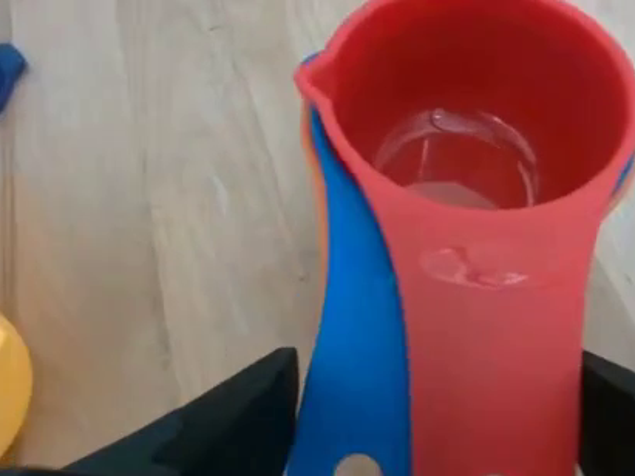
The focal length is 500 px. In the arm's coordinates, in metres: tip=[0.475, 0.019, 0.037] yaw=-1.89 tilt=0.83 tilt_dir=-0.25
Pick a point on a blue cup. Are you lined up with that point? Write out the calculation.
Blue cup: at (349, 385)
Spot straight below the gripper: (424, 366)
Error right in the image ≈ -0.015 m
Error up in the image ≈ -0.007 m
Image right, in the arm's axes = (cos(yaw), sin(yaw)) = (cos(-1.89), sin(-1.89)) = (-0.314, -0.949)
Image up, in the arm's axes = (-sin(yaw), cos(yaw)) = (0.949, -0.314)
Move = error right · image right + error up · image up = -0.015 · (-0.314, -0.949) + (-0.007) · (0.949, -0.314) = (-0.002, 0.016) m
Target = tip + move = (0.475, 0.019) + (-0.002, 0.016) = (0.473, 0.035) m
Distance to move = √((-0.002)² + 0.016²) = 0.016 m
Lined up (within 0.02 m)? 0.016 < 0.02, so yes
